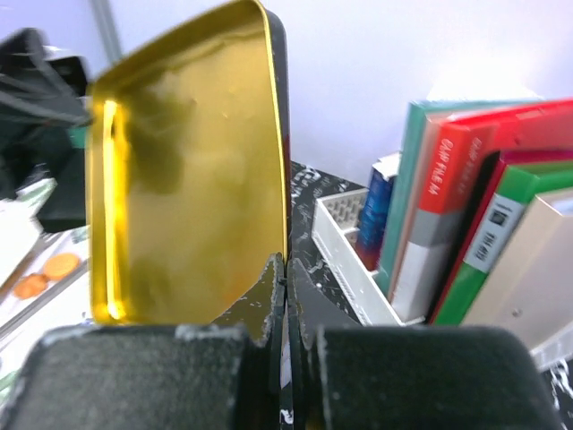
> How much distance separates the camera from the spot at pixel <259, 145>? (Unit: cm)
16.9
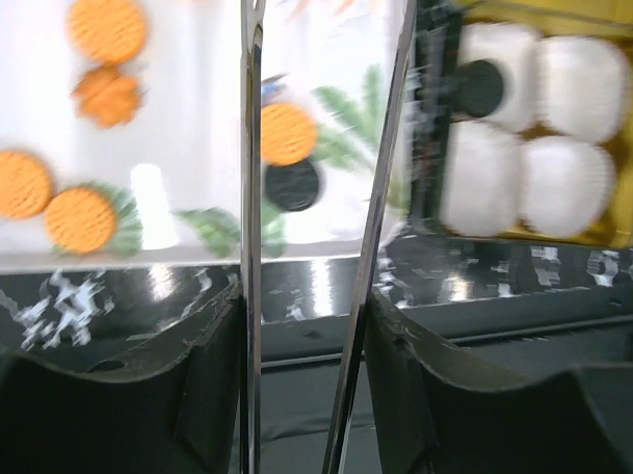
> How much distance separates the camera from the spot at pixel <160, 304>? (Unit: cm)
32.2
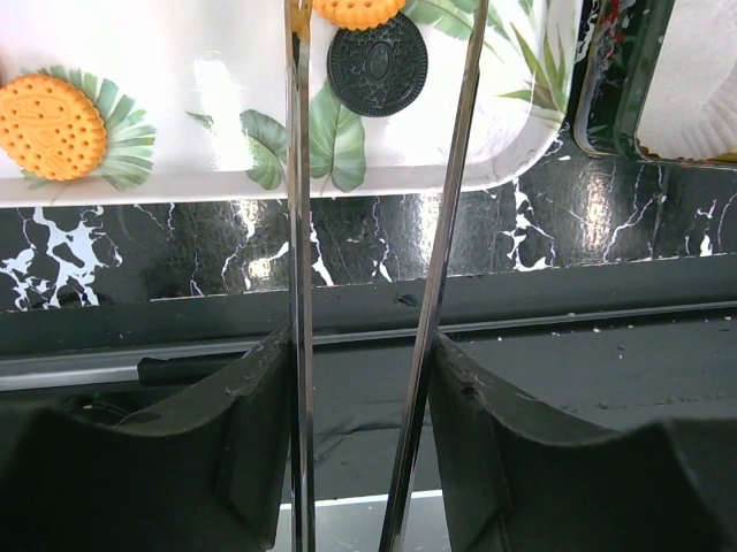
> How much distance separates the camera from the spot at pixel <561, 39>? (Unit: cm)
20.6
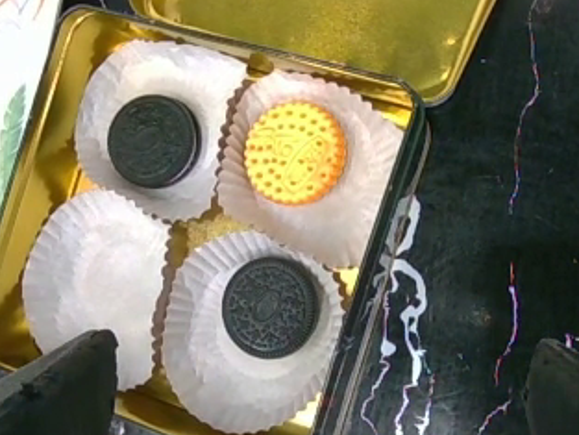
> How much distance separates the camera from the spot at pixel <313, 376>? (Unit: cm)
31.9
